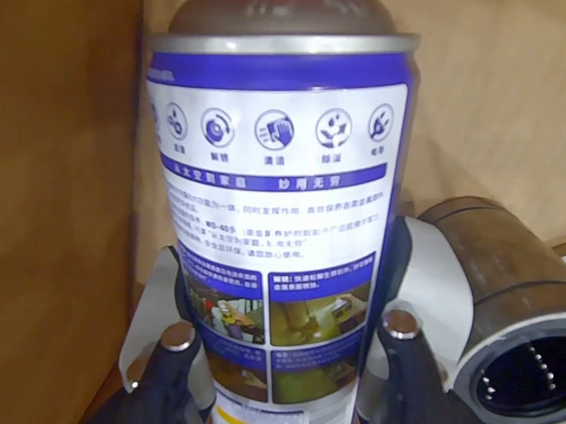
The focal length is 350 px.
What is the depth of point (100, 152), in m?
0.117
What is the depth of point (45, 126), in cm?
9.0
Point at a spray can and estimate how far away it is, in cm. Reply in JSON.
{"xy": [283, 75], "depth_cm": 5.6}
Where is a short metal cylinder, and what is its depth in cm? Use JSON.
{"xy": [547, 352], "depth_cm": 9.9}
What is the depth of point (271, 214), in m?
0.071
